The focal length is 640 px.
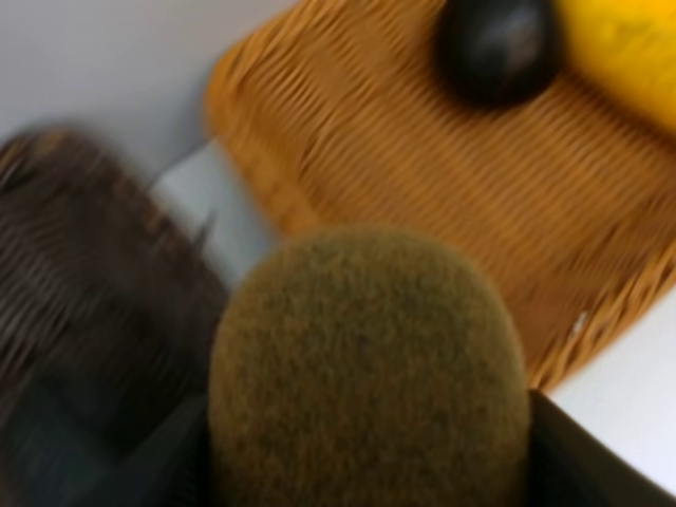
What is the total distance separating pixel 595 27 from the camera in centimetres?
32.2

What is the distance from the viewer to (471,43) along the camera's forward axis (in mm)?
320

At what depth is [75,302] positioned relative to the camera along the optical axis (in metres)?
0.30

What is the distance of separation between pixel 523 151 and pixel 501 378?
0.27 m

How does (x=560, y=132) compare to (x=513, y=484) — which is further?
(x=560, y=132)

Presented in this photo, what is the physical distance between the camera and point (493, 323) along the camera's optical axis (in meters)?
0.10

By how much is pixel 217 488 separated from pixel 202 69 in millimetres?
264

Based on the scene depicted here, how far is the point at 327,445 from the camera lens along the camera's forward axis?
89 mm

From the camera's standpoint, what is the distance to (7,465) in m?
0.24

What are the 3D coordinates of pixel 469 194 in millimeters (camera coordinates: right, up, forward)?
(66, 33, 333)

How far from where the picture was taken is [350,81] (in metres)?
0.35

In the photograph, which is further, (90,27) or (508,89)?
(508,89)

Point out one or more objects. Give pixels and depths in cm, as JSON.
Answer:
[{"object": "brown kiwi", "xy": [368, 371], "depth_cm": 9.2}]

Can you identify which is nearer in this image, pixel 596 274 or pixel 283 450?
pixel 283 450

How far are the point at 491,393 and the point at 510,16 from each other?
10.46 inches

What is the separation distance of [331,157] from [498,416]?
25.7 centimetres

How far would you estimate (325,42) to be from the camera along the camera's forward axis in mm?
349

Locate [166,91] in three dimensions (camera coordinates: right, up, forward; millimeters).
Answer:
(-87, 82, 316)
